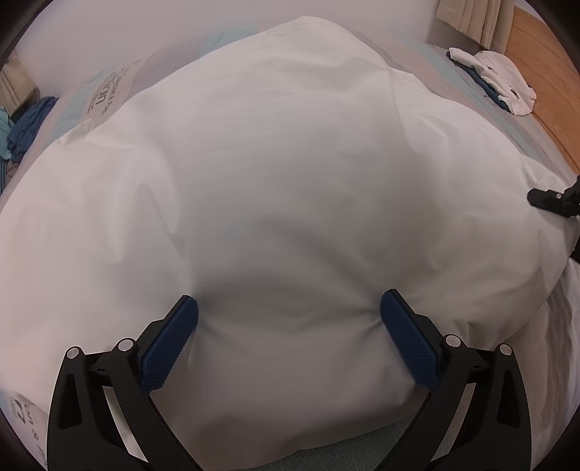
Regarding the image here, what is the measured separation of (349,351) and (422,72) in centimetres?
51.8

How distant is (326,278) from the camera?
0.126 metres

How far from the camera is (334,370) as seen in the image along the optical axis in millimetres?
109

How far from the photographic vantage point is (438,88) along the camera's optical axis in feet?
0.872

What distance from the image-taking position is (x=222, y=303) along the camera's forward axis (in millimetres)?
124

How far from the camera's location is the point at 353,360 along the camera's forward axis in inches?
4.36

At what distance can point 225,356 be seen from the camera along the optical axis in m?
0.115

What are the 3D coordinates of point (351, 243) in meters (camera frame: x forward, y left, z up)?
(0.130, -0.038, -0.002)

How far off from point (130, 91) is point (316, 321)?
468 millimetres

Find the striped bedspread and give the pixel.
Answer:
(566,319)

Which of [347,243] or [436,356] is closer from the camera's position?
[436,356]

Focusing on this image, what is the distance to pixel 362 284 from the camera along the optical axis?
126mm

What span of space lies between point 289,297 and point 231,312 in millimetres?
35

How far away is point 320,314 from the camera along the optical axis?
0.122 m

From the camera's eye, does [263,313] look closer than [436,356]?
No

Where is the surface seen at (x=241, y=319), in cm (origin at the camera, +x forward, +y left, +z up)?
(12.2, 2.7, -4.7)

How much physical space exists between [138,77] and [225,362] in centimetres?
52.5
